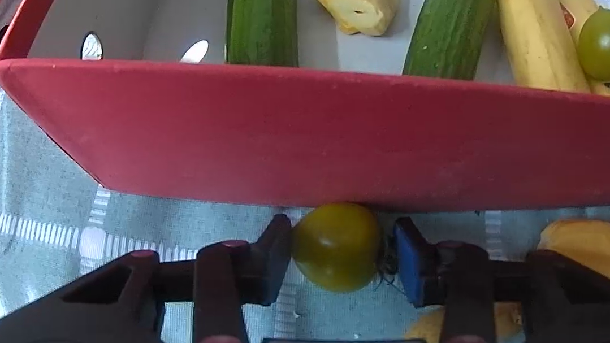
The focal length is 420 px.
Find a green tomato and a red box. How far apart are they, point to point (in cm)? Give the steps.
Green tomato: pixel (338, 248), depth ≈ 13.5 cm
Red box: pixel (358, 149), depth ≈ 12.1 cm
Difference across the image ≈ 3.4 cm
Depth difference = 13.5 - 12.1 = 1.4 cm
Straight-line distance = √(difference across the image² + depth difference²) = √(3.4² + 1.4²) = 3.7 cm
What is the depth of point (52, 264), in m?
0.149
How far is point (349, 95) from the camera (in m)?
0.097
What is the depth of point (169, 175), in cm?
14.5
